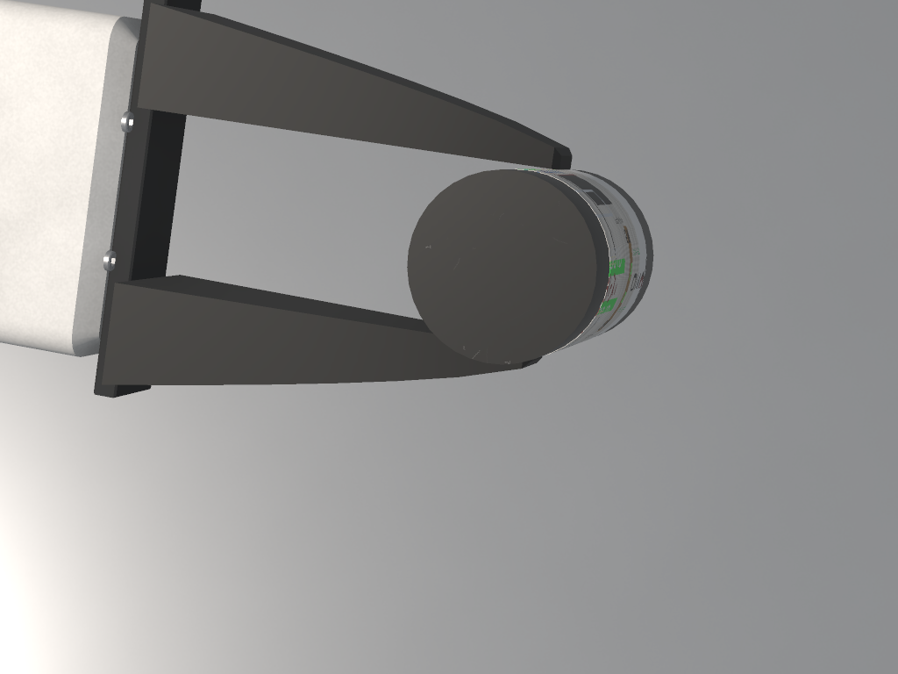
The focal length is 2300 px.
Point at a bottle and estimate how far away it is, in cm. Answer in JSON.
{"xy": [528, 262], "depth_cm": 49.4}
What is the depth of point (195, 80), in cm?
54.4
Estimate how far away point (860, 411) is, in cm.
71.4
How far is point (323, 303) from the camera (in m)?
0.574
